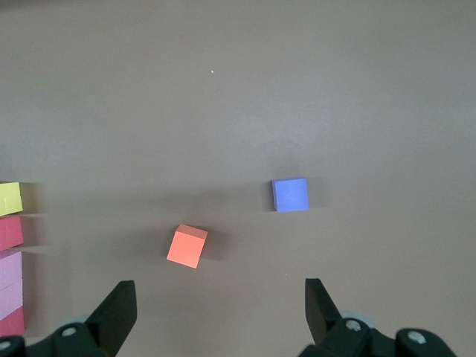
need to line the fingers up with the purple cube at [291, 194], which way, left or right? Looks like right.
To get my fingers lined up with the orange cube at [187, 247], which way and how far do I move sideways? My estimate is 8.5 centimeters left.
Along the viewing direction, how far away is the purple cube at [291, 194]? Around 54.0 centimeters.
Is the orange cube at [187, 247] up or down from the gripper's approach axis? Move down.
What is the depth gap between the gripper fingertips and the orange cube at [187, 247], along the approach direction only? About 37.5 centimeters.
